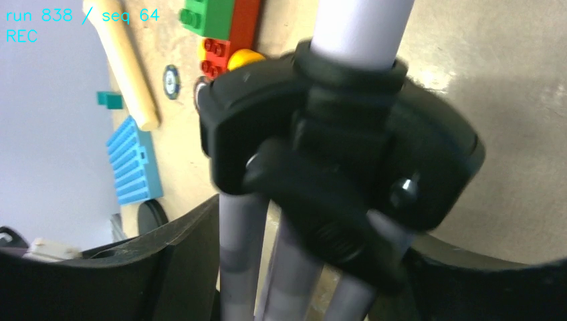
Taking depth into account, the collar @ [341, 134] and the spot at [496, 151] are 3.8 inches apart.
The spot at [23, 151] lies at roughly 21.1 inches from the camera.
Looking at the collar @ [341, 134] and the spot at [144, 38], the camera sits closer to the collar @ [341, 134].
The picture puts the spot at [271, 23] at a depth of 8.1 inches.
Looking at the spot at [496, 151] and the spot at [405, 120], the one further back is the spot at [496, 151].
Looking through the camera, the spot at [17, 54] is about 19.5 inches away.
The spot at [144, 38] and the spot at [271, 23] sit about 10.5 inches from each other.
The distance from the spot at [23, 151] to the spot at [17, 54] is 6.9 inches.
